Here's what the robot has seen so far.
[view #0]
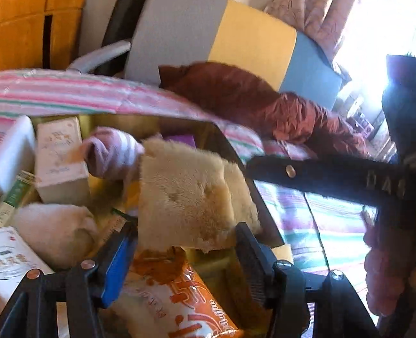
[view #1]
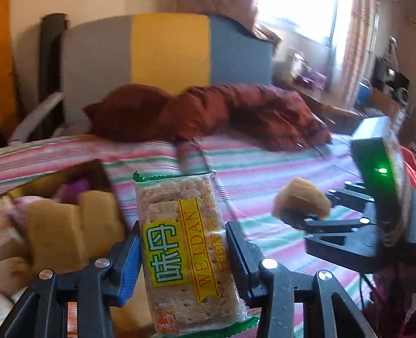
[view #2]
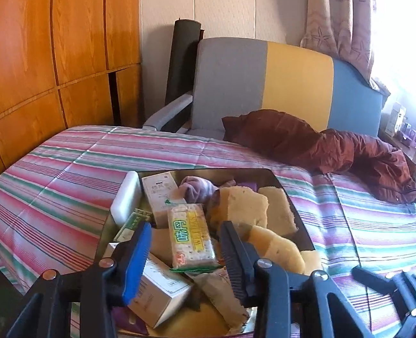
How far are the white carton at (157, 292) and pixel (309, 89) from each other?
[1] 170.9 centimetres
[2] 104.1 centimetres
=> 2
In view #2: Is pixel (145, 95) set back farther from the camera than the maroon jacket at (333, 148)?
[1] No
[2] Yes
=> 2
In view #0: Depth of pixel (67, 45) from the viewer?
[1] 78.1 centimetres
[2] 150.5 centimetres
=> 1
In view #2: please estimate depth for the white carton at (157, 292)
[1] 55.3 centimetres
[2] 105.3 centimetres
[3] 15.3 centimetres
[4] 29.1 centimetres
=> 3
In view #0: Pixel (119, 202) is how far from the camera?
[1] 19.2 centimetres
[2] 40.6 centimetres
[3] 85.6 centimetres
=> 1
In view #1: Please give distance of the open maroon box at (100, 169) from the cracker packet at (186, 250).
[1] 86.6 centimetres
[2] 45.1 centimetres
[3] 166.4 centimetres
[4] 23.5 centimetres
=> 4
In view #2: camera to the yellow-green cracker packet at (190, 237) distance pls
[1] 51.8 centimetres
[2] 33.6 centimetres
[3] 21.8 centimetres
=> 3
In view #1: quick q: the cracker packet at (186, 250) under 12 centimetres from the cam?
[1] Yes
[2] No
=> 1
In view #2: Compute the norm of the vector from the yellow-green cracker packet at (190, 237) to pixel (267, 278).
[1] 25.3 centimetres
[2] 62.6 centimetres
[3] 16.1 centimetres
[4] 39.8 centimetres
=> 3
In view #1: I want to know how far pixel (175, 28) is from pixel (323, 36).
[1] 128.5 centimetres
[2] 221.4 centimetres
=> 1
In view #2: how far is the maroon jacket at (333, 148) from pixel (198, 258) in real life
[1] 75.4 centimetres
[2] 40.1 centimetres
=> 2
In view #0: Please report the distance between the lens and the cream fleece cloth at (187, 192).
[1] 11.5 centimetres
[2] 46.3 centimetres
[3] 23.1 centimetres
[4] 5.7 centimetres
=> 1
